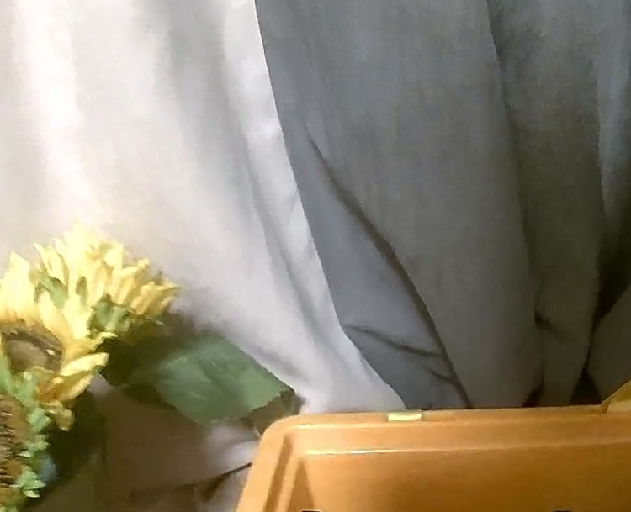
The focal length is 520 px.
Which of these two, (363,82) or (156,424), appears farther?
(156,424)

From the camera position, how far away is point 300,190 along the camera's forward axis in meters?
0.390

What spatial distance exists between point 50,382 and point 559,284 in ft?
1.022

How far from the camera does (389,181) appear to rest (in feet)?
1.024

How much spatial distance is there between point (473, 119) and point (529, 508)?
9.10 inches

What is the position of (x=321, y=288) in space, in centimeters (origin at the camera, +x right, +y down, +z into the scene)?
(0.5, 2.5, 40.4)

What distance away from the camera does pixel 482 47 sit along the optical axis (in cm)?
26.2

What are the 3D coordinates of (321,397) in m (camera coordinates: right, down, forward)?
(0.004, 0.102, 0.368)

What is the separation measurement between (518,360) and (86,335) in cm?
27.8

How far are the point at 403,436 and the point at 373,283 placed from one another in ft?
0.487

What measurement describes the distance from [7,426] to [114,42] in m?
0.217

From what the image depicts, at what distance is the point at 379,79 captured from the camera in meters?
0.286

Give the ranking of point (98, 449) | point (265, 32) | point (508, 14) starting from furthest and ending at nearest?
point (265, 32) → point (508, 14) → point (98, 449)

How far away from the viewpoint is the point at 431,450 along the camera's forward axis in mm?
263

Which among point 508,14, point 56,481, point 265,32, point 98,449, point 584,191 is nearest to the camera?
point 56,481

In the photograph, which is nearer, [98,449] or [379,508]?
[98,449]

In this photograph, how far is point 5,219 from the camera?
31.9 centimetres

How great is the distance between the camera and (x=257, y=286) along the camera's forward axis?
13.19 inches

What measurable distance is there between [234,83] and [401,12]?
0.132 metres

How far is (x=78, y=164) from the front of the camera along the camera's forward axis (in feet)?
1.066

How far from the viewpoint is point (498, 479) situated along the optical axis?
0.259 meters

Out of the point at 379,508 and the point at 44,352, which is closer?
the point at 44,352

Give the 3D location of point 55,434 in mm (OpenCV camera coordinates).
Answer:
(-140, 80, 234)
